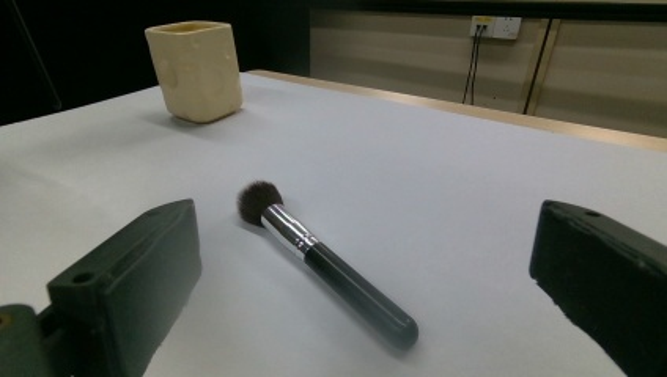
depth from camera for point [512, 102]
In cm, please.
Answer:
roughly 138.2 cm
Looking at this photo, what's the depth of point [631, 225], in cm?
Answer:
roughly 24.3 cm
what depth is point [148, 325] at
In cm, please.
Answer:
roughly 6.6 cm
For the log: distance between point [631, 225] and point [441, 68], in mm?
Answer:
roughly 1357 mm
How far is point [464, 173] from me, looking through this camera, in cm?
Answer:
roughly 31.0 cm
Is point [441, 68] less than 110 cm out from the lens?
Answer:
no
